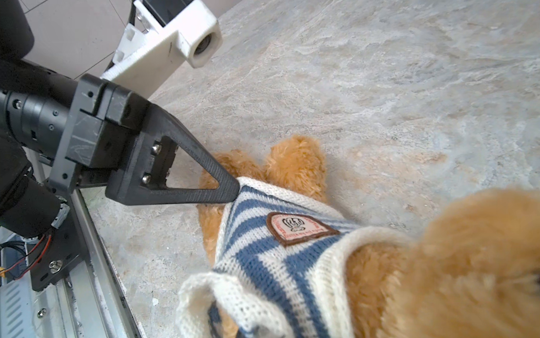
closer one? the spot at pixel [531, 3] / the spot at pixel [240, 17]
I'd say the spot at pixel [531, 3].
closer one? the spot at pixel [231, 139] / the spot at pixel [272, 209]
I'd say the spot at pixel [272, 209].
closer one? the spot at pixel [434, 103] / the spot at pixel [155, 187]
I'd say the spot at pixel [155, 187].
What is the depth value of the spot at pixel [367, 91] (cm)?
About 36.2 cm.
